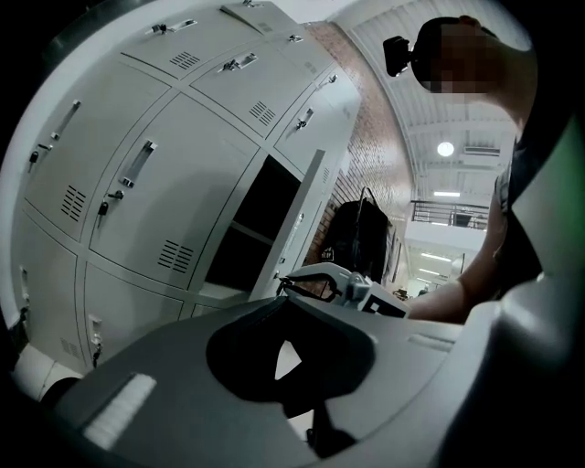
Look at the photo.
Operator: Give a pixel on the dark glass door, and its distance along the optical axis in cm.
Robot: I don't see any dark glass door in this image.
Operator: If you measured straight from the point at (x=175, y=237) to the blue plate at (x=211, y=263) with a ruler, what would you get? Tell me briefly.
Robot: No blue plate in view, so I can't say.
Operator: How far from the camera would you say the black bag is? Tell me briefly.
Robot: Roughly 109.6 cm.
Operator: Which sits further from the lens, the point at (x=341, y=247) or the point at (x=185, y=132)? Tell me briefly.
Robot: Probably the point at (x=341, y=247).
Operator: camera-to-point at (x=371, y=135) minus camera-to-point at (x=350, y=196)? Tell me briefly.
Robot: The point at (x=371, y=135) is 28.2 cm farther back.
